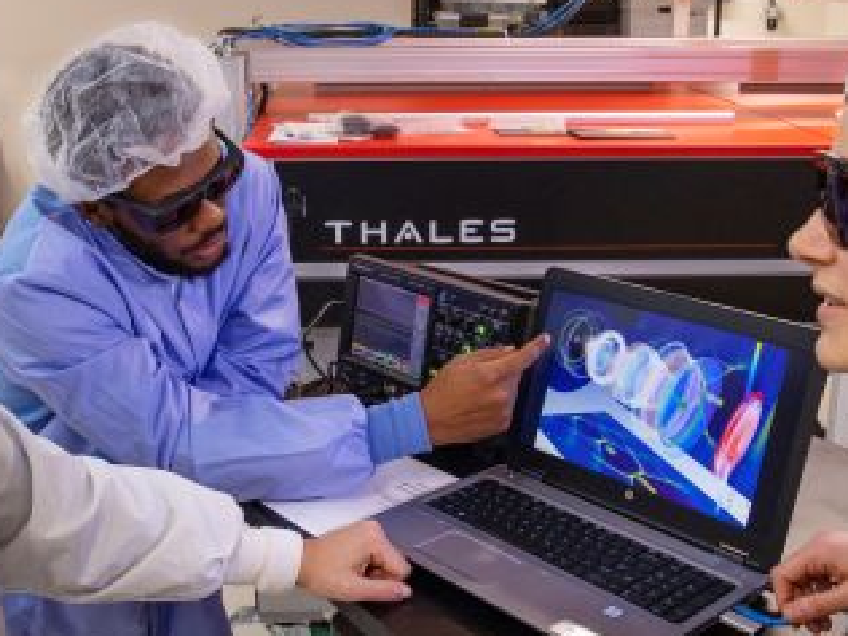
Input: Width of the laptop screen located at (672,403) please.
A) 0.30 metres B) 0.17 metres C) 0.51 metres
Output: A) 0.30 metres
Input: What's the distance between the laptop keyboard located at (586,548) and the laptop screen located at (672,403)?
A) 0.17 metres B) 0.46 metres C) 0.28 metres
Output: A) 0.17 metres
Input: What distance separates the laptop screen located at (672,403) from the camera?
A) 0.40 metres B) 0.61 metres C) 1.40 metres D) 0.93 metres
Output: C) 1.40 metres
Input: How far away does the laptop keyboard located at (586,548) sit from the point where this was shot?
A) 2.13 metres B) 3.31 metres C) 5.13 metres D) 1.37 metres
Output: D) 1.37 metres
